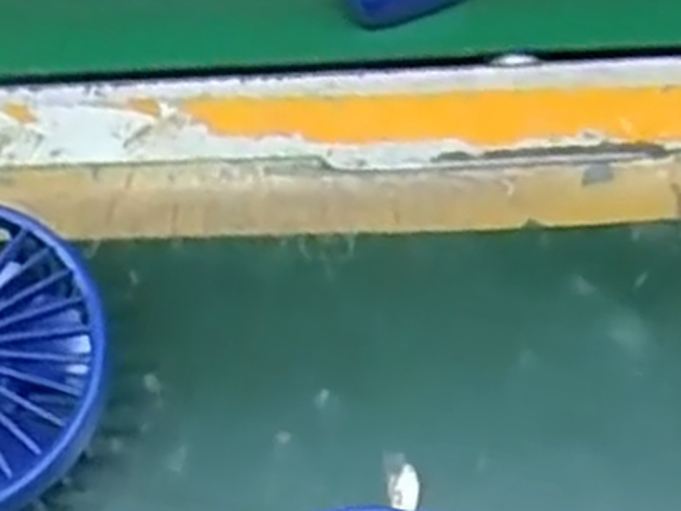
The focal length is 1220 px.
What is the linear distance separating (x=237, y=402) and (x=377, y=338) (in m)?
0.05

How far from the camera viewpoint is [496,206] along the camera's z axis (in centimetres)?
37.9

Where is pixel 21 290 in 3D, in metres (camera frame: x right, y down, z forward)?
(-0.085, 0.009, 0.324)

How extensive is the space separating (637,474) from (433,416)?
59mm

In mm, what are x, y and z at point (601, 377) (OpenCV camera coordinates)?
(76, 35, 355)

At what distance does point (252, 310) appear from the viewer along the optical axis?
0.37 metres

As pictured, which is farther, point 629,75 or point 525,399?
point 629,75

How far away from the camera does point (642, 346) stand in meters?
0.36

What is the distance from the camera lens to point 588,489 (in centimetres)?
34.2

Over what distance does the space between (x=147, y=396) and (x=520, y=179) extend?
132 mm

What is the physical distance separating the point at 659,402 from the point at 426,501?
0.07m

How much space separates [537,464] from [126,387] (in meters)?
0.12

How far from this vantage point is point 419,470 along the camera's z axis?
13.58 inches

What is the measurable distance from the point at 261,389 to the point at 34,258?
76 millimetres

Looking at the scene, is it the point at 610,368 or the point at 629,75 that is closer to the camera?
the point at 610,368

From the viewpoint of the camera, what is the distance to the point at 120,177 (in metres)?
0.38

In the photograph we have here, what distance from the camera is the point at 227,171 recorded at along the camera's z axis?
37.8 centimetres

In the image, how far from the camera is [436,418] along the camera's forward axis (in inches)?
13.87

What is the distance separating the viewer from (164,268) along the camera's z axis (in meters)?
0.37

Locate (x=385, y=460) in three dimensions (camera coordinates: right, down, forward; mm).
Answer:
(13, 58, 347)
